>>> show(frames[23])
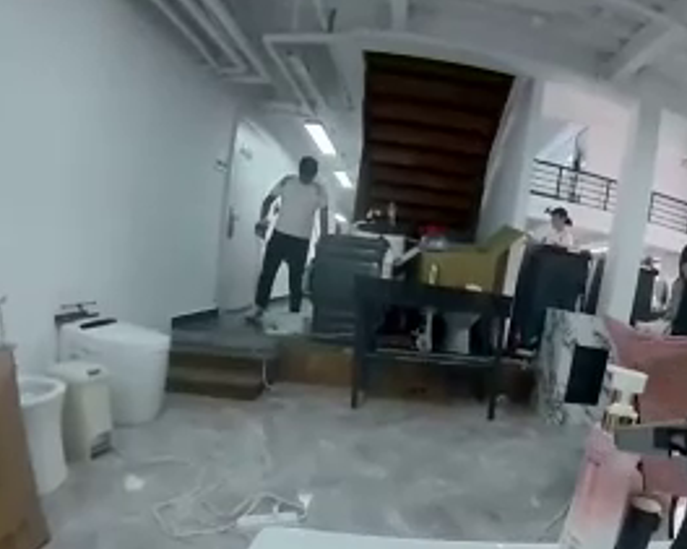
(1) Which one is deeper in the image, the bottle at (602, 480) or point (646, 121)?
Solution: point (646, 121)
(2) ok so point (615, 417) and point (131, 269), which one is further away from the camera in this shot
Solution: point (131, 269)
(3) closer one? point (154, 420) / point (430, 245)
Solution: point (154, 420)
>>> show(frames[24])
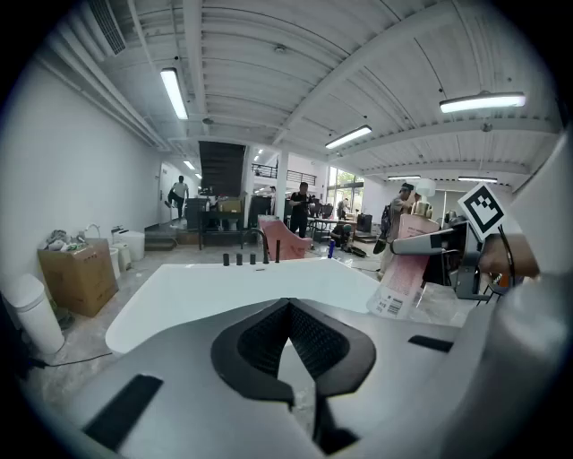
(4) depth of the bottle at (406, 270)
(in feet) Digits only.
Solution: 0.6
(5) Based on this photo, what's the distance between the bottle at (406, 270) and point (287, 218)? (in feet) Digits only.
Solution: 13.0
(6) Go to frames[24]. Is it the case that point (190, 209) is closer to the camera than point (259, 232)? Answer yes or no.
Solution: no
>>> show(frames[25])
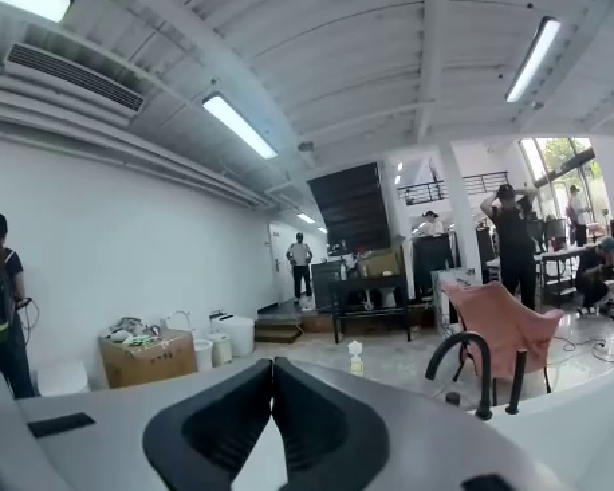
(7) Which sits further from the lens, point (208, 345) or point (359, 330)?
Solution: point (359, 330)
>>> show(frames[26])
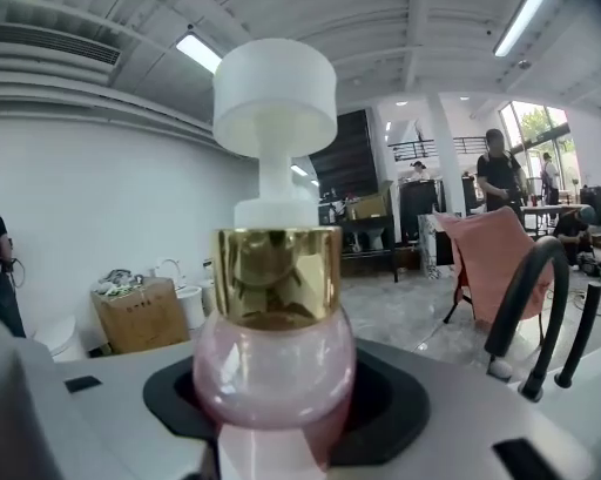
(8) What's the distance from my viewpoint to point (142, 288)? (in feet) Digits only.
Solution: 3.4
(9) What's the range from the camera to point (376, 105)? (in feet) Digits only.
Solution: 8.1
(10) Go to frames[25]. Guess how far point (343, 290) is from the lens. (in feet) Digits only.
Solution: 9.1
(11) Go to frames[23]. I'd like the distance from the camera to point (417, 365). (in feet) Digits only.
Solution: 9.4
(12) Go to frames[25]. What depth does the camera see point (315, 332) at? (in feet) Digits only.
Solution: 10.3
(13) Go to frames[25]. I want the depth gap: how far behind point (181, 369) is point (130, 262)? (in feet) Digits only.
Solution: 1.6
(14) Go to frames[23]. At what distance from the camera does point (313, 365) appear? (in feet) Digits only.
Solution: 9.8
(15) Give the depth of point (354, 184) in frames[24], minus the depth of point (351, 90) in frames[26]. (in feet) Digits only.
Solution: 10.1
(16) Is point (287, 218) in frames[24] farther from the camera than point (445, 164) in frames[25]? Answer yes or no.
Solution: yes
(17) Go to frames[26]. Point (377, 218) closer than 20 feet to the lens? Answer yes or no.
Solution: yes
